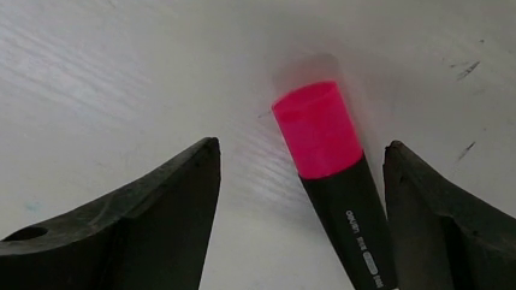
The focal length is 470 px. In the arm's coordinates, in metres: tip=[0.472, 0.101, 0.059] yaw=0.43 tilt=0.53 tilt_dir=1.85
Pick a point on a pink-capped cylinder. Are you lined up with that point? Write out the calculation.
Pink-capped cylinder: pixel (314, 122)
Going straight down, the gripper lands at: (297, 118)
Gap right in the image ≈ 0.006 m
Gap up in the image ≈ -0.002 m
Image right, in the arm's axes = (cos(yaw), sin(yaw)) = (cos(0.43), sin(0.43)) = (0.909, 0.417)
Image up, in the arm's axes = (-sin(yaw), cos(yaw)) = (-0.417, 0.909)
Move = gap right * image right + gap up * image up = 0.006 * (0.909, 0.417) + (-0.002) * (-0.417, 0.909) = (0.006, 0.001) m
Target = tip + move = (0.472, 0.101) + (0.006, 0.001) = (0.478, 0.102) m
Distance to move = sqrt(0.006^2 + 0.001^2) = 0.006 m
Lined up (within 0.02 m)? 0.006 < 0.02, so yes
